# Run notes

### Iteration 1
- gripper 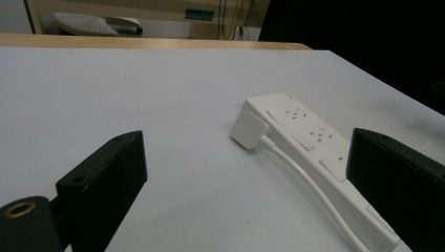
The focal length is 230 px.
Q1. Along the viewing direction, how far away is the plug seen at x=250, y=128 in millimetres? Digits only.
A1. 253

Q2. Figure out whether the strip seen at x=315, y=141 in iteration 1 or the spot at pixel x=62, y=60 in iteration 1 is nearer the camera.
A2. strip seen at x=315, y=141 in iteration 1


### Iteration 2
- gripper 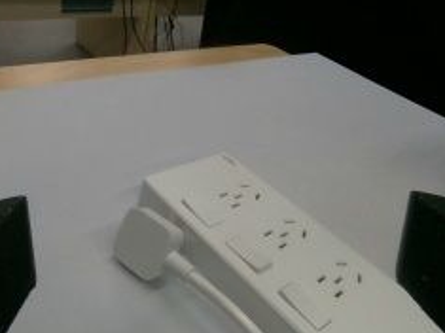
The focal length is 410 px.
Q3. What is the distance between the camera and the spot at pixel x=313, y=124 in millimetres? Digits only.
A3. 493

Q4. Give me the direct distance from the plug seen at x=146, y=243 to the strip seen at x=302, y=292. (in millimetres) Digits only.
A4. 93

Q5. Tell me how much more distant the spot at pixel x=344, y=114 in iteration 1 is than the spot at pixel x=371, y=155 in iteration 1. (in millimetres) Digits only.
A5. 309

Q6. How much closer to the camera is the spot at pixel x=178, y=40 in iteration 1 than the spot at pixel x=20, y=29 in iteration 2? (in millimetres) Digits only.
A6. 1440


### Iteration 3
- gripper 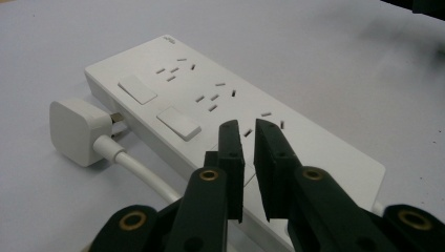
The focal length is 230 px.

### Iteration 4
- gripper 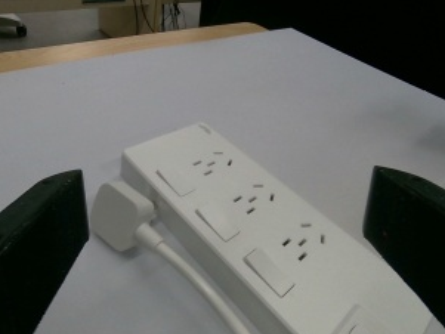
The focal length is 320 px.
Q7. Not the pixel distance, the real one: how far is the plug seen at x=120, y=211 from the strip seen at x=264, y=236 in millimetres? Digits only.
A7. 91

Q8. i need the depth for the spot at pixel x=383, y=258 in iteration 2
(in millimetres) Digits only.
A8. 321

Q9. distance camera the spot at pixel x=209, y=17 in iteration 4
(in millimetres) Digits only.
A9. 1402

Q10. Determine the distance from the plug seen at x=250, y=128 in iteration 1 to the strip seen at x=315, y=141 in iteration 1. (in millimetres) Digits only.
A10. 80

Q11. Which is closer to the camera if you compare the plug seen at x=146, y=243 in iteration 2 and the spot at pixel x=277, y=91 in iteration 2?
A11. plug seen at x=146, y=243 in iteration 2

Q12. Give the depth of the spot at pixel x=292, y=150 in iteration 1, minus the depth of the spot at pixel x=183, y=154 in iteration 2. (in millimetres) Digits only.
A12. -115

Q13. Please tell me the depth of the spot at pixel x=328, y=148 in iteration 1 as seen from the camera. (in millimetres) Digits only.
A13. 262

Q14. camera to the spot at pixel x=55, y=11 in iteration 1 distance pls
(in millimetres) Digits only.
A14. 1076

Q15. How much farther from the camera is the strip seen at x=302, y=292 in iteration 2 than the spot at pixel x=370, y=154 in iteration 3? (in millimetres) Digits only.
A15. 56

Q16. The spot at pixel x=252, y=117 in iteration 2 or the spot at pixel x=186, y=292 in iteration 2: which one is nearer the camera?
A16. spot at pixel x=186, y=292 in iteration 2

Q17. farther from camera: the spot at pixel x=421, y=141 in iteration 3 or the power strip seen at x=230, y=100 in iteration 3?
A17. spot at pixel x=421, y=141 in iteration 3

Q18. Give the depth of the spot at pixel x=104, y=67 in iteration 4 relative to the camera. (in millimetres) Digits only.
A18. 374

